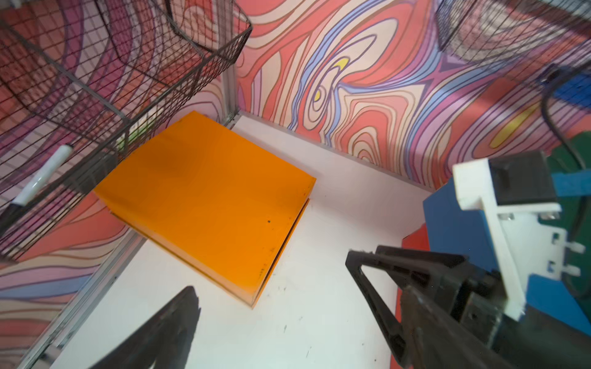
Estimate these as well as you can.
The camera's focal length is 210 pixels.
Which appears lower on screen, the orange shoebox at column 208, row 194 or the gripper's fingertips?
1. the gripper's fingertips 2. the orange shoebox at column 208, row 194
1
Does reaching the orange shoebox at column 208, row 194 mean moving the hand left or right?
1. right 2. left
2
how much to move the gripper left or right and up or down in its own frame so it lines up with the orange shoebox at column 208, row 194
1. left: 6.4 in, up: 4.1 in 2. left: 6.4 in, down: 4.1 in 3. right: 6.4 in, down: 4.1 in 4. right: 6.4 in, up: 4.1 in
2
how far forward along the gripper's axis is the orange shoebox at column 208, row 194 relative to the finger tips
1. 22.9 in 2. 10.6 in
2
